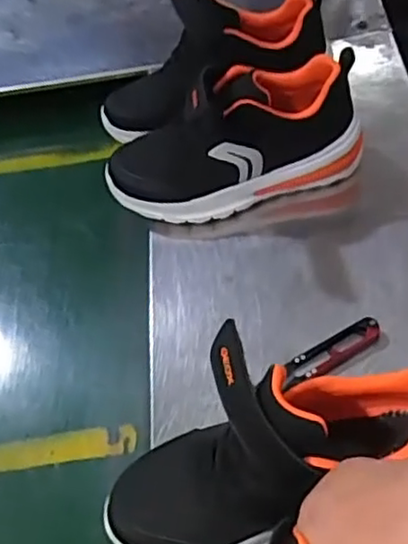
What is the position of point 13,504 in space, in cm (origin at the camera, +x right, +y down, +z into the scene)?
(-14.2, 17.4, 49.7)

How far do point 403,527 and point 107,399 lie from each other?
12.31 inches

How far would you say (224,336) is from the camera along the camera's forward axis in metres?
0.36

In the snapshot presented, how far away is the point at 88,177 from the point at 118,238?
11.1 centimetres

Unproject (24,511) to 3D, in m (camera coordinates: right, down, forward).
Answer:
(-0.132, 0.178, 0.492)

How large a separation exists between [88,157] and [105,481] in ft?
1.22

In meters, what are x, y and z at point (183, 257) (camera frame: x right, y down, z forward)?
(-0.016, -0.011, 0.564)

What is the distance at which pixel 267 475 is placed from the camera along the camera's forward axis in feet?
1.14

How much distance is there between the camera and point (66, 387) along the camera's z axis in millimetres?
552

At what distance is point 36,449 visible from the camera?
0.52 metres

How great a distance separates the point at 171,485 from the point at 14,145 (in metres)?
0.50

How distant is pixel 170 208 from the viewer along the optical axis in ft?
1.89

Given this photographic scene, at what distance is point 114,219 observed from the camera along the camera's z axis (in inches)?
25.03

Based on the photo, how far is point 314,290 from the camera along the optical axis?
1.744 ft

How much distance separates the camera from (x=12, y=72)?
0.77 metres

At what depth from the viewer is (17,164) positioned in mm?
734
